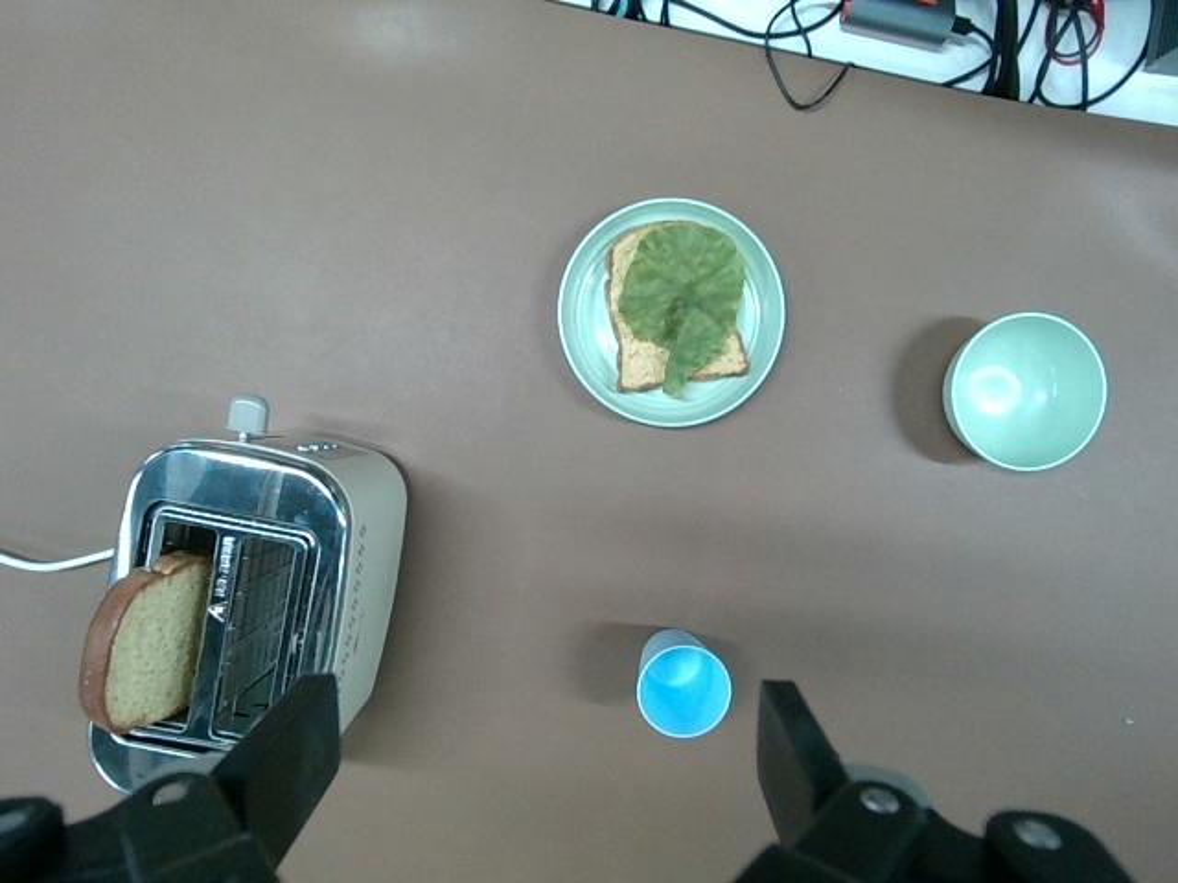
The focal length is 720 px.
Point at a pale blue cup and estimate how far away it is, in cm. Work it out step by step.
Position in the image: (685, 685)
Edges: (647, 717), (711, 654)
Size in pixels = √((711 - 647)² + (717 - 654)²) = 90 px
Actual size ≈ 7.8 cm
Depth = focal length × actual size / size in pixels = 720 × 7.8 / 90 = 62.4 cm
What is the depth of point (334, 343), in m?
0.646
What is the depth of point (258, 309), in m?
0.643
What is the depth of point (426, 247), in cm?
64.4
